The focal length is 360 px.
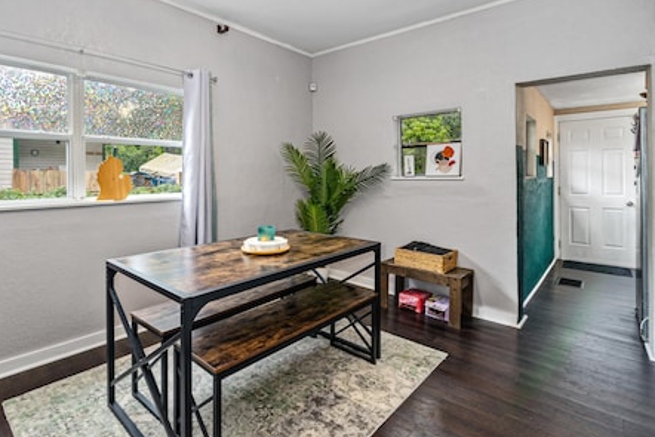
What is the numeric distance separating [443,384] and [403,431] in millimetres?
536

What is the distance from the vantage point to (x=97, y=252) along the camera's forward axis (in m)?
2.60

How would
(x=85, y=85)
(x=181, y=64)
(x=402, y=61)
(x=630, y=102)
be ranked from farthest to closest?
1. (x=630, y=102)
2. (x=402, y=61)
3. (x=181, y=64)
4. (x=85, y=85)

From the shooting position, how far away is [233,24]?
331cm

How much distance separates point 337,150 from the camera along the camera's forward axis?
4212 millimetres

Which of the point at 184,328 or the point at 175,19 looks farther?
the point at 175,19

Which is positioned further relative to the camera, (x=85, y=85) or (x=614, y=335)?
(x=614, y=335)

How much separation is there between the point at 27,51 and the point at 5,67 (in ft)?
0.58

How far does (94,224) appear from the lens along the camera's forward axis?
257 centimetres

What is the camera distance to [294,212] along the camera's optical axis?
4.33 meters

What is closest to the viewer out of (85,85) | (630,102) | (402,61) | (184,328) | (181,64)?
(184,328)

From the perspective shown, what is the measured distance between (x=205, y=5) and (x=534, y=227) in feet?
13.2

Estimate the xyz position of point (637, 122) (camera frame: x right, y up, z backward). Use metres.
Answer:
(2.70, 0.87, -3.32)

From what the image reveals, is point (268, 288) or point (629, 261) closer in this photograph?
point (268, 288)

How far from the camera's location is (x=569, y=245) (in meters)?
5.68

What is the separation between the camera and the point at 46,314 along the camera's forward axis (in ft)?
7.85

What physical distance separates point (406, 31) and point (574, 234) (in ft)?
13.4

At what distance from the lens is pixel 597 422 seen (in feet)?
6.88

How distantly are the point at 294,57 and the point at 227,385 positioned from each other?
3.41 metres

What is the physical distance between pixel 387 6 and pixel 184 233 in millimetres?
2641

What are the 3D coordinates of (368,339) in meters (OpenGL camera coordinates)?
(0.29, -0.89, -2.86)

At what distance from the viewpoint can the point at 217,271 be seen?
5.83 ft

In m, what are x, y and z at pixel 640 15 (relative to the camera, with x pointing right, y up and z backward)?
(2.12, 1.39, -2.49)
